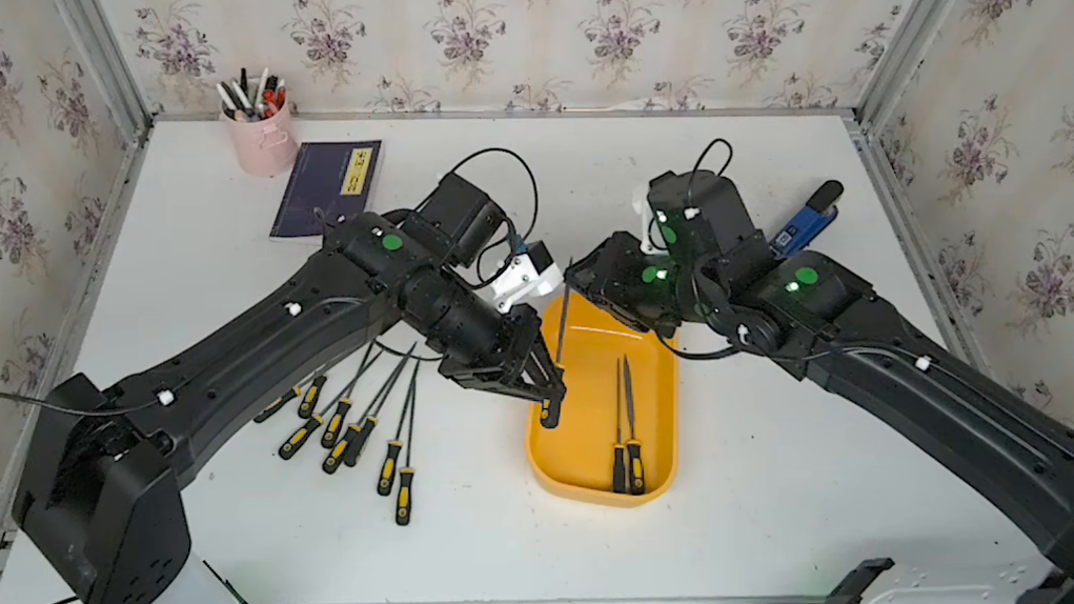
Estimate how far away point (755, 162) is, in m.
1.180
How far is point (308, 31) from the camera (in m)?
1.149
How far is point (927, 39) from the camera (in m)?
1.129
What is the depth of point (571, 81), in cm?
123.6
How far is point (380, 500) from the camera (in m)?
0.850
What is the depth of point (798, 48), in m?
1.192
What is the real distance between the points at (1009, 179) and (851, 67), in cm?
31.0
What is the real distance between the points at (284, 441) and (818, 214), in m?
0.761
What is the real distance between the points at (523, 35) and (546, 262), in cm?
51.9
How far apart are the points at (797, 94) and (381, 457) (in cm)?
88.2
